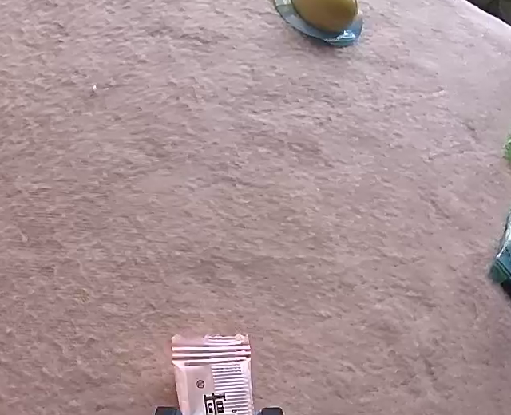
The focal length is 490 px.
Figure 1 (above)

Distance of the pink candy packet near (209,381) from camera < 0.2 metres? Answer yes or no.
Yes
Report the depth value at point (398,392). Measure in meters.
0.153 metres
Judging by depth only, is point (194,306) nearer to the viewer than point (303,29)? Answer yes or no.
Yes
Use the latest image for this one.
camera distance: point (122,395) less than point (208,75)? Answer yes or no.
Yes
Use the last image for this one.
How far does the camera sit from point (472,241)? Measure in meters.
0.195 metres
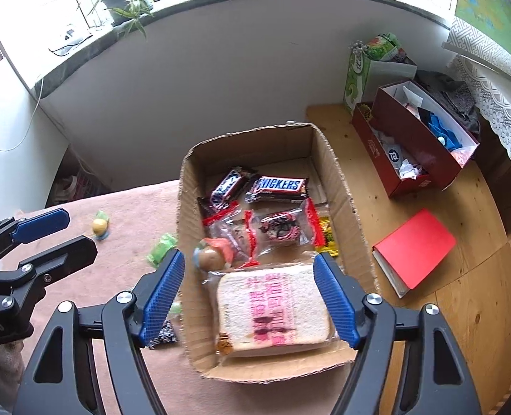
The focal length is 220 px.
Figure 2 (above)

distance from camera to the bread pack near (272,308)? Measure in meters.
0.187 metres
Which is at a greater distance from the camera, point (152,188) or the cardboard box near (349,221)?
Point (152,188)
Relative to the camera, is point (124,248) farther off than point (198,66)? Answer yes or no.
No
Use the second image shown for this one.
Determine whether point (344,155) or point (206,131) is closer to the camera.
Point (344,155)
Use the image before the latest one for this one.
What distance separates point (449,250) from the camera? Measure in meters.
0.186 metres
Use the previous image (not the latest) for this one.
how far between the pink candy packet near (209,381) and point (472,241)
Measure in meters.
0.132 metres
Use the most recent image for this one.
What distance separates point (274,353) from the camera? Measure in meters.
0.179 metres
